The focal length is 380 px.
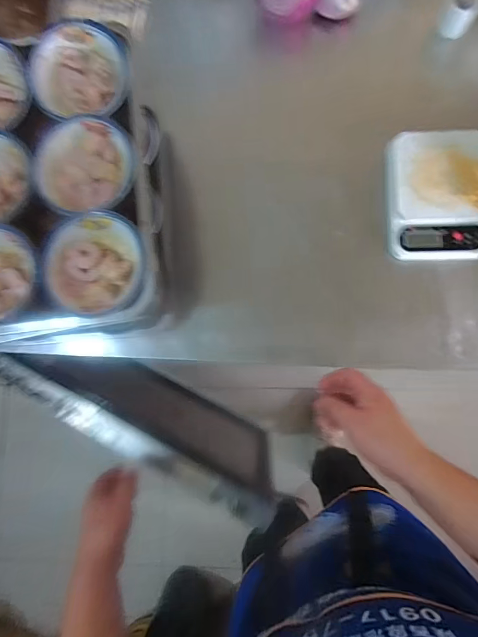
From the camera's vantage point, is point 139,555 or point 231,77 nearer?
point 231,77

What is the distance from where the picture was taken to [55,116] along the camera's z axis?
458 millimetres

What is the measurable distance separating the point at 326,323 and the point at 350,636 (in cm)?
39.6

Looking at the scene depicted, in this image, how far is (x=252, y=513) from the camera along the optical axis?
25.74 inches

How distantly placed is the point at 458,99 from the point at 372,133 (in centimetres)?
14.9

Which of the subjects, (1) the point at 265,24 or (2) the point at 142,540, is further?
(2) the point at 142,540

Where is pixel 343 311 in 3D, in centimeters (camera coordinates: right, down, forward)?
(17.0, -1.2, 61.2)

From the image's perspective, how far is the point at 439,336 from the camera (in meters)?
0.59

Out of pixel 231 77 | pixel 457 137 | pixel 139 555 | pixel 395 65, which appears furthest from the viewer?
pixel 139 555

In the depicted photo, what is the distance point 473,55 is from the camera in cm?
61.4

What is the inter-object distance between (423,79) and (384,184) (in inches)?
8.58

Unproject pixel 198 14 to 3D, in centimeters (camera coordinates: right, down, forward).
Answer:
(-8.3, -62.1, 75.4)

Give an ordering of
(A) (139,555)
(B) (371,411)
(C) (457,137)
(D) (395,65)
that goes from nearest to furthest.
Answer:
(B) (371,411), (C) (457,137), (D) (395,65), (A) (139,555)

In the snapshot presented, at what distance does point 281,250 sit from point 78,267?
0.32m

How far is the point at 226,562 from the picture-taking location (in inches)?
50.60

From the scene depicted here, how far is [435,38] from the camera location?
2.028 feet

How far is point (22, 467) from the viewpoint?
1.38 metres

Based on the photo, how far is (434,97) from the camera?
61.2cm

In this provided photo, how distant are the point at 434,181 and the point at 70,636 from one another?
73.7 centimetres

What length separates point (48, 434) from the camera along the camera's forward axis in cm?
143.2

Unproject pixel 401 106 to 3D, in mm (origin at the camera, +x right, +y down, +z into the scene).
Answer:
(268, -352, 615)

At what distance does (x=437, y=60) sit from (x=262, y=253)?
440 mm
